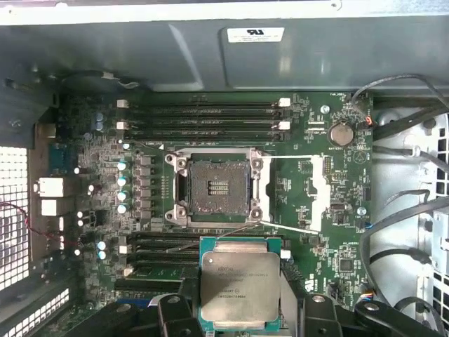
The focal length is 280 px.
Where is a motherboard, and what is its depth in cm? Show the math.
Pixel: (172, 170)
Edges: (54, 214), (369, 212)
Apparent span = sqrt((369 - 54)^2 + (214 - 212)^2) = 315 px
Physical span: about 29.1 cm
Distance from the camera = focal length * physical span / apparent span = 280 * 29.1 / 315 = 25.9 cm
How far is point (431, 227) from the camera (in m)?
0.265
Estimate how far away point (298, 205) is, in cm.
26.3
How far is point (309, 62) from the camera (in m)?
0.194
